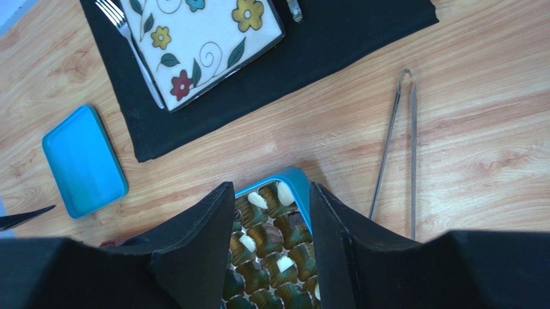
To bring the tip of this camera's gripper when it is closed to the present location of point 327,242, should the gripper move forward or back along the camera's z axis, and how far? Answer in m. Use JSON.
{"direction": "back", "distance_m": 0.056}

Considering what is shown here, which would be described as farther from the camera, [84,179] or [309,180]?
[84,179]

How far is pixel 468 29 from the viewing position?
27.8 cm

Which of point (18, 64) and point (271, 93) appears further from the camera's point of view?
point (18, 64)

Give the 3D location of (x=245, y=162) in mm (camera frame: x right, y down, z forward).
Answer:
(-37, 14, 402)

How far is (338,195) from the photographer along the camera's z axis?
35.6cm

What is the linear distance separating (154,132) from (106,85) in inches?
5.67

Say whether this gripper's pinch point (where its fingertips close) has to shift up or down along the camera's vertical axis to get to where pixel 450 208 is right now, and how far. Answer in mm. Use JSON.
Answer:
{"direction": "down", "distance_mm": 45}

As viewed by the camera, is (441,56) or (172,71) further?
(172,71)

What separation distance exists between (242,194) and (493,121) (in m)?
0.287

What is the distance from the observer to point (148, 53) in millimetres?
412

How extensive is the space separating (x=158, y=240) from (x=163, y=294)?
0.013m

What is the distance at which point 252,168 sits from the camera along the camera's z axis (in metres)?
0.400

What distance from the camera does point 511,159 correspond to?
0.281 metres

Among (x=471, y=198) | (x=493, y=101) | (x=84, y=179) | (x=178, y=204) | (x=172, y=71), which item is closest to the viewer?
(x=493, y=101)

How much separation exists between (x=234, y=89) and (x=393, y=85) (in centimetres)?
19.8

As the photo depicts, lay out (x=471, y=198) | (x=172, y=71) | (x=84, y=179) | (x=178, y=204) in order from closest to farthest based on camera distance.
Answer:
(x=471, y=198) → (x=172, y=71) → (x=178, y=204) → (x=84, y=179)

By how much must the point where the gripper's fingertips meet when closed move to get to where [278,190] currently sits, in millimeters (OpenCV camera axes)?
(10, 31, 213)

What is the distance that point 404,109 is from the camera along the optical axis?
0.312m

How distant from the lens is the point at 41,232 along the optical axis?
64.2cm

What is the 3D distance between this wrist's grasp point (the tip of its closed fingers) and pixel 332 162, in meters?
0.218

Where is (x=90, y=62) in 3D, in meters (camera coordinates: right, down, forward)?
(-0.325, -0.164, 0.494)

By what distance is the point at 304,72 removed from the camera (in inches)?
13.21

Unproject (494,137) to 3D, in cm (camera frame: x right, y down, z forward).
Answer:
(23.1, -1.7, 28.4)

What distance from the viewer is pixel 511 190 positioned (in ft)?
0.935

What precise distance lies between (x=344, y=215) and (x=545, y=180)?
0.309m

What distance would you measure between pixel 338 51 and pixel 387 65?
0.188ft
